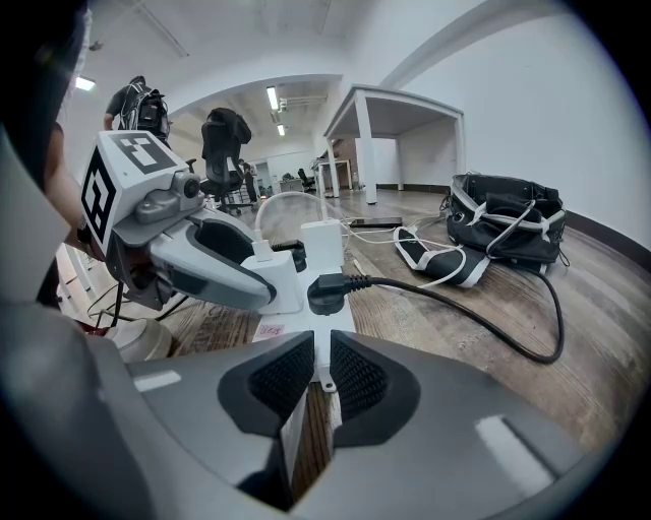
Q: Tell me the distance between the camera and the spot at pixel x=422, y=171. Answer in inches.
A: approximately 56.8 in
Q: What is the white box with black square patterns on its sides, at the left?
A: It is a marker cube with printed black-and-white tracking patterns, mounted on a gripper device.
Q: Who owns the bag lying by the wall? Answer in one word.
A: Unknown
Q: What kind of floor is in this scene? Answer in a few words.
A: A wood-look floor
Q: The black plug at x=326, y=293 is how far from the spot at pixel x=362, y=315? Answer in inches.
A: approximately 2.7 in
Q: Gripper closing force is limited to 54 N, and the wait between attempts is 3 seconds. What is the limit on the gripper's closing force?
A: The gripper's closing force is limited to 54 N.
